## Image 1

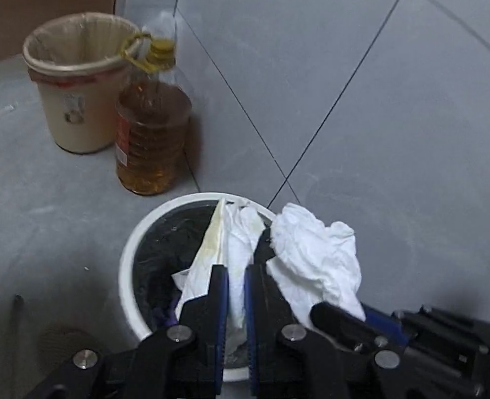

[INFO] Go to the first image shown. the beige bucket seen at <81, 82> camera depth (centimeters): 50
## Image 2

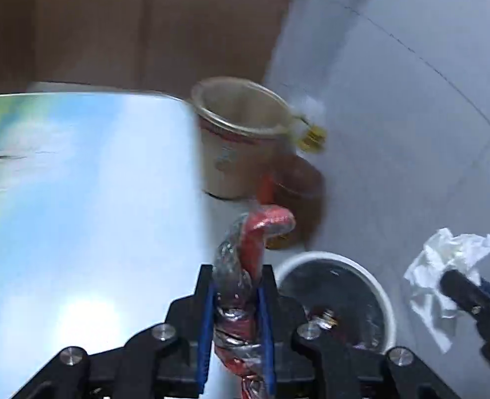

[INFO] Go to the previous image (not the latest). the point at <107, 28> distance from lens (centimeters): 61
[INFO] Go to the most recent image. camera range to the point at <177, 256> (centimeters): 23
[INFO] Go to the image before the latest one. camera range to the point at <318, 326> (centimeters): 16
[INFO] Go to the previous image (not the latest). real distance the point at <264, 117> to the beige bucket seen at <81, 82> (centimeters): 36
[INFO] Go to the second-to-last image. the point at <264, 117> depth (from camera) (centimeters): 44
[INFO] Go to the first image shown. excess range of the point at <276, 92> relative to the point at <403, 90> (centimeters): 17
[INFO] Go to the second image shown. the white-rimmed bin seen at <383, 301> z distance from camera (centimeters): 49
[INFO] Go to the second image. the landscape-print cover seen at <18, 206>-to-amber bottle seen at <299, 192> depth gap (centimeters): 48
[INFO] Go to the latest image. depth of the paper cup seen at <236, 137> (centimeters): 72
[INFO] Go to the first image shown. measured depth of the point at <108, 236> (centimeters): 60
